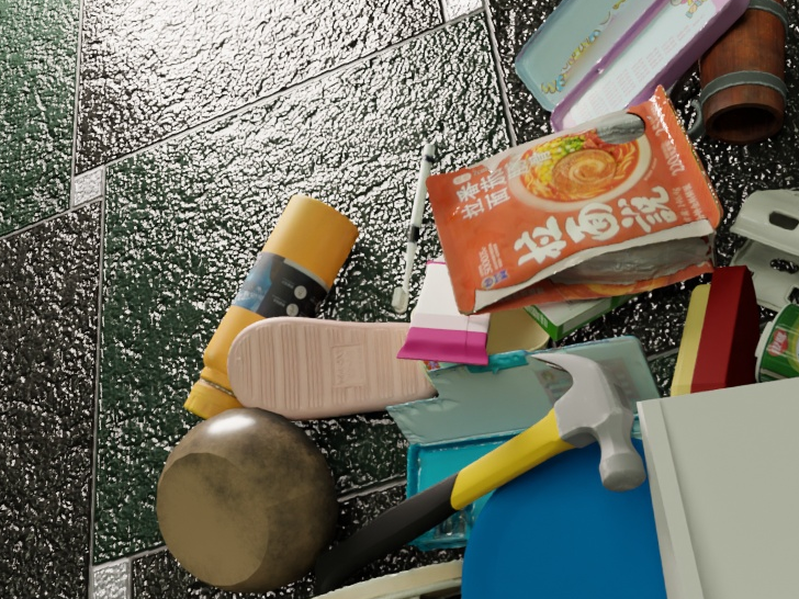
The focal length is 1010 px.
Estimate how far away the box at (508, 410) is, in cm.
81.8
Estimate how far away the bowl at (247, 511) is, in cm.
86.0
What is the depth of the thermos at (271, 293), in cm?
98.0
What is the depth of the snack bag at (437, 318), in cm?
83.9
